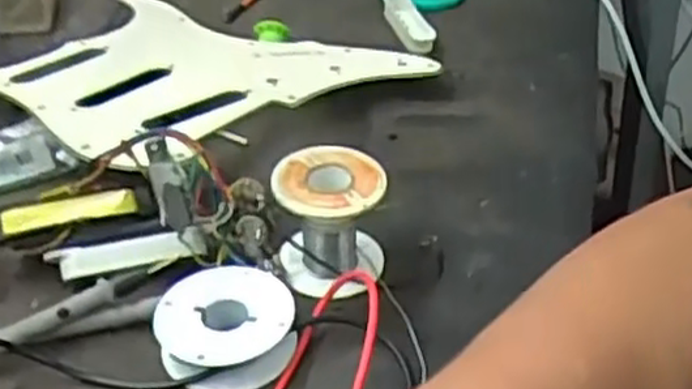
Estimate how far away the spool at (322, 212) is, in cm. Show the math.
Opposite edges: (321, 145), (321, 297)
Actual size ≈ 7.5 cm
Size in pixels = 297 - 145 = 152 px
Focal length ≈ 900 px
Depth = focal length · actual size / size in pixels = 900 · 7.5 / 152 = 44.4 cm
